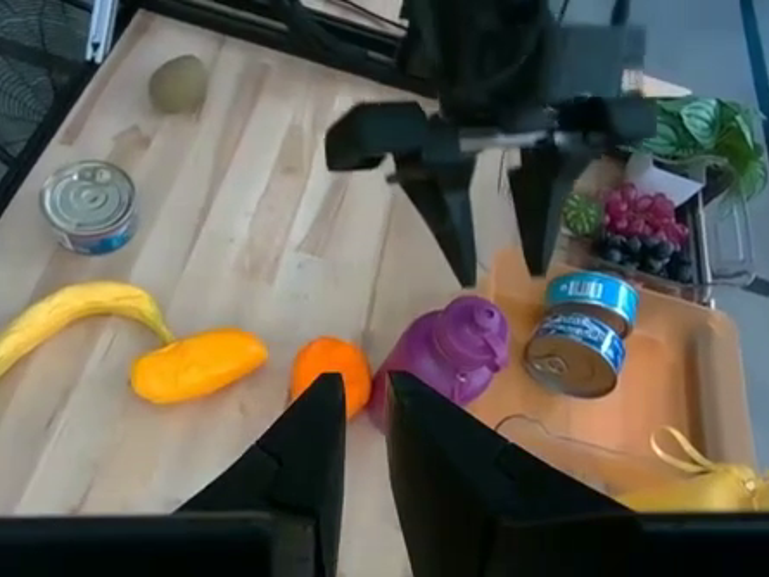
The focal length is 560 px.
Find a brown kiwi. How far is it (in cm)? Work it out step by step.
Pixel: (177, 83)
Opposite edges: (149, 84), (206, 84)
Span in the image = 206 − 149 = 57 px
Real span ≈ 6.2 cm
Depth = focal length × real span ÷ span in the image = 560 × 6.2 ÷ 57 = 60.9 cm
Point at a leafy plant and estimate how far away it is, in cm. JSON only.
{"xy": [702, 137], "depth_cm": 58.9}
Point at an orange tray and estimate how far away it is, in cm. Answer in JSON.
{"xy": [680, 389], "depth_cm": 58.1}
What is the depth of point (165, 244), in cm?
56.2
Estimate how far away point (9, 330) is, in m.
0.468
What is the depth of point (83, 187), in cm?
52.8
